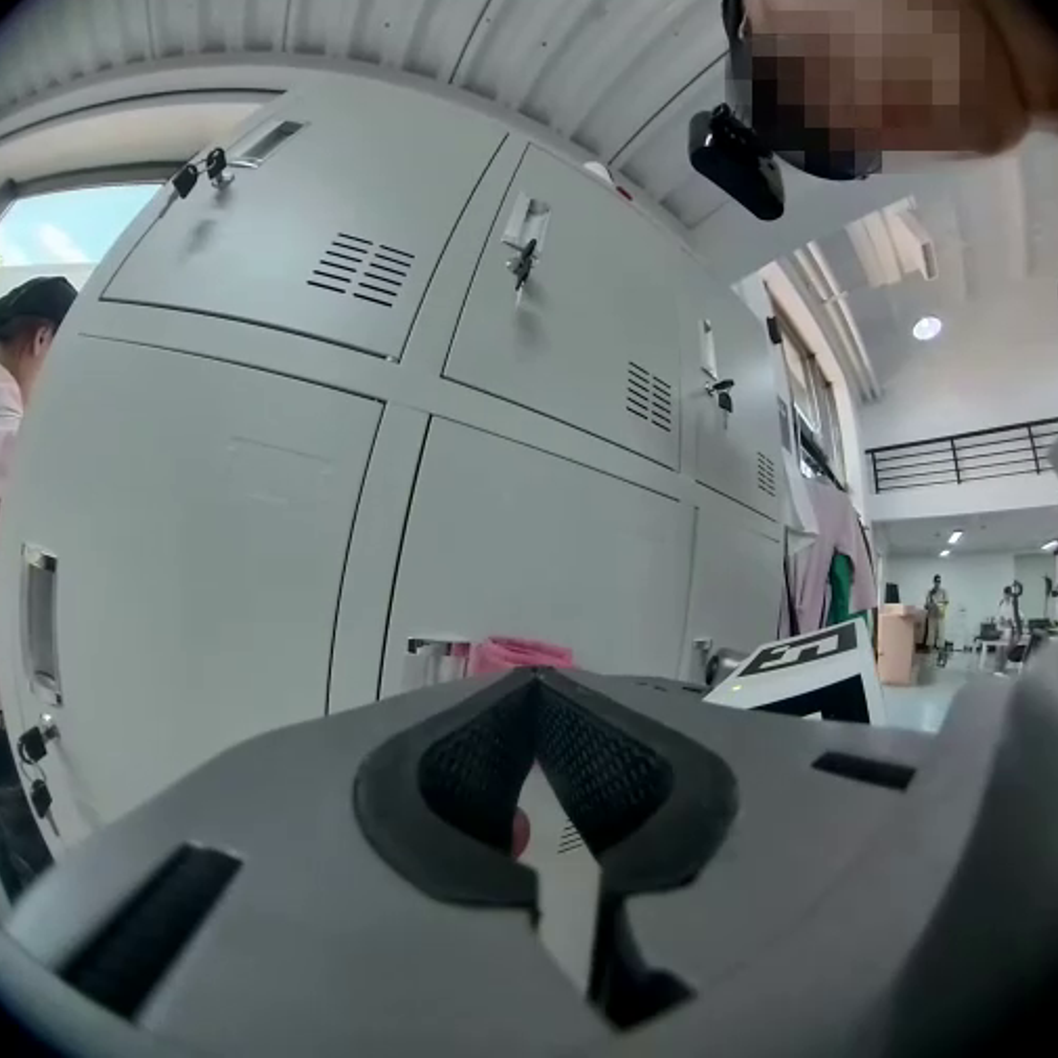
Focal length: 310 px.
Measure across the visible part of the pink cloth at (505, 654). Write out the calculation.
True size ≈ 6.6 cm
Endpoints: (470, 657), (566, 649)
Size in the image = √((566 − 470)² + (657 − 649)²) = 96 px
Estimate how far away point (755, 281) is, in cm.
183.5
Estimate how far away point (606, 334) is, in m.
0.289
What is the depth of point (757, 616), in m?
0.396
